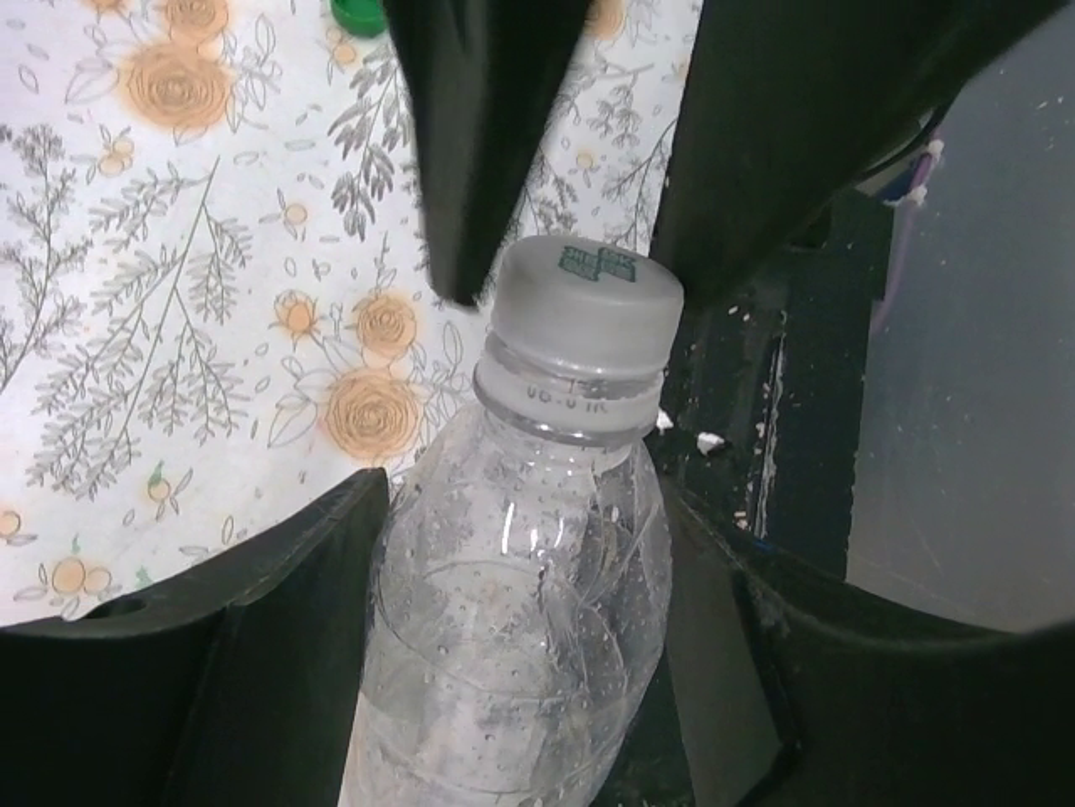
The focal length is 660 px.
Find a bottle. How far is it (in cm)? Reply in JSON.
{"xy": [521, 579], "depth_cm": 10.7}
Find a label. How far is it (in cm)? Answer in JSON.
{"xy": [588, 264], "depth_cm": 10.1}
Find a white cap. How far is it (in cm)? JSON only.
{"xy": [588, 310], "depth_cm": 9.4}
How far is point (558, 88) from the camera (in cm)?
6.4
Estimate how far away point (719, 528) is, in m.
0.11
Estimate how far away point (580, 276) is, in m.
0.10
